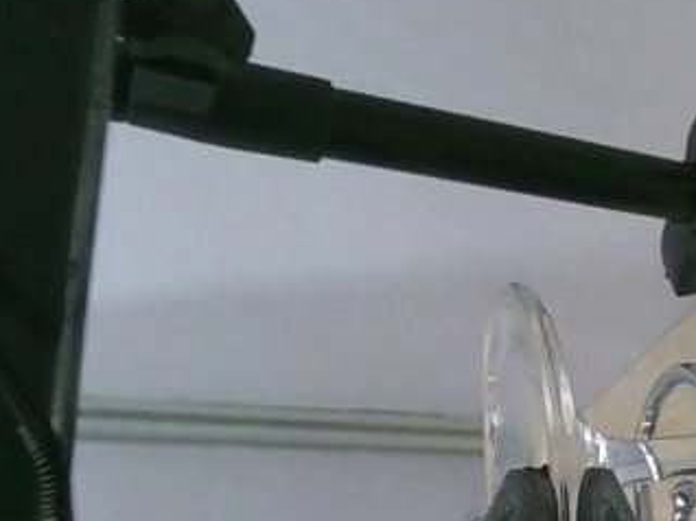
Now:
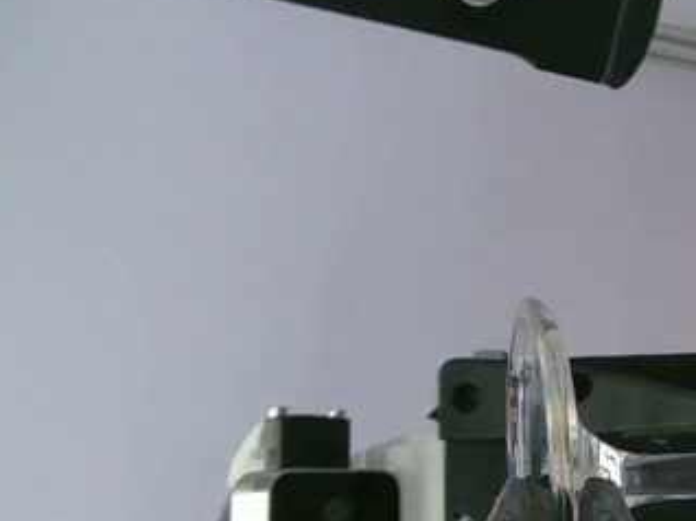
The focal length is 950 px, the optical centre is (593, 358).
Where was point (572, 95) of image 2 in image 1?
[201, 511]
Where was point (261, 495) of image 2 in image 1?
out of view
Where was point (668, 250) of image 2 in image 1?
out of view
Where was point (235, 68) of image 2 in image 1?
out of view
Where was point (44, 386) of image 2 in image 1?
out of view
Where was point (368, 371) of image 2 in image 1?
out of view
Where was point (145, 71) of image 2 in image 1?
out of view
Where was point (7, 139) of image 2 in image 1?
out of view
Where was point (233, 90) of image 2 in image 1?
out of view
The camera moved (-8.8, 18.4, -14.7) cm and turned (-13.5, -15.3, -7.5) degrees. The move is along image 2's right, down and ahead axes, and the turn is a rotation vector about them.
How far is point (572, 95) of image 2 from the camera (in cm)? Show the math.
Same point in image 1: (201, 511)
Lens distortion: small
With the camera's turn undone = (201, 511) rotated by (13.5, 15.3, 7.5) degrees = (475, 250)
Parallax in y = 250 - 95 = 155 px
Pixels from centre = 250 - 358 = -108 px
Depth = (focal length * move down - pixels from centre * move ahead) / parallax = (950 * 18.4 - (-108) * (-14.7)) / 155 = (17480 - 1587.6) / 155 = 15892.4 / 155 = 102.5 cm
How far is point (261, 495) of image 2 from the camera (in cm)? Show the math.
Same point in image 1: out of view, so can't triangulate
Estimated depth: about 25.1 cm
